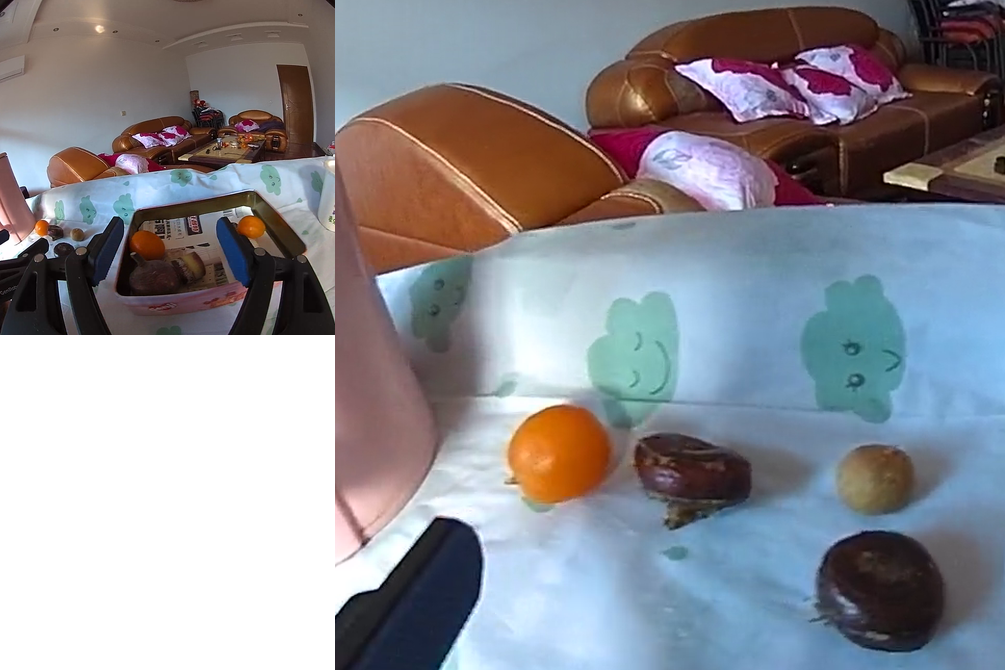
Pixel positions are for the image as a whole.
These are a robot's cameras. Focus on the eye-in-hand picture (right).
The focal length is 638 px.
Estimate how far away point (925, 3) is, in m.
3.648
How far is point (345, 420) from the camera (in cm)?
20.8
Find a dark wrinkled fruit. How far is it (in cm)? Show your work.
Pixel: (691, 466)
Opposite edges: (645, 489), (734, 452)
Size in the image = √((734 − 645)² + (489 − 452)²) = 96 px
True size ≈ 3.3 cm
Distance = focal length × true size / size in the image = 638 × 3.3 / 96 = 21.9 cm
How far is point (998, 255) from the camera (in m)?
0.268
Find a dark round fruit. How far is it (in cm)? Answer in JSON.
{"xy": [877, 591], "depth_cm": 16.2}
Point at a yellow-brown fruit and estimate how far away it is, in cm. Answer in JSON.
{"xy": [873, 479], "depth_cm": 20.9}
